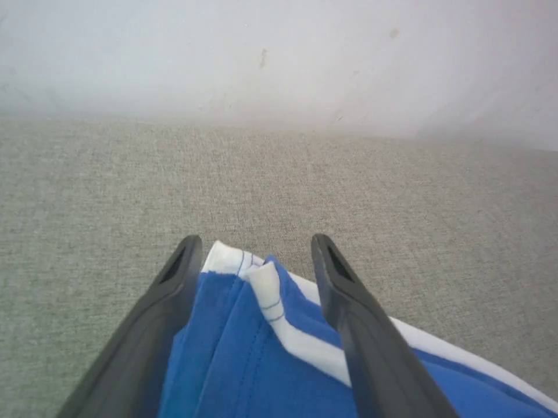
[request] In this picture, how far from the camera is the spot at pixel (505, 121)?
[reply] It's roughly 402 millimetres from the lens.
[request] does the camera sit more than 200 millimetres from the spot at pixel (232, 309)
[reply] No.
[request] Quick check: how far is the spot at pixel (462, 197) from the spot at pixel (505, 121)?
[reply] Roughly 242 millimetres in a straight line.
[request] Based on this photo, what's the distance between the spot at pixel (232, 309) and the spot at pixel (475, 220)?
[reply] About 214 millimetres apart.
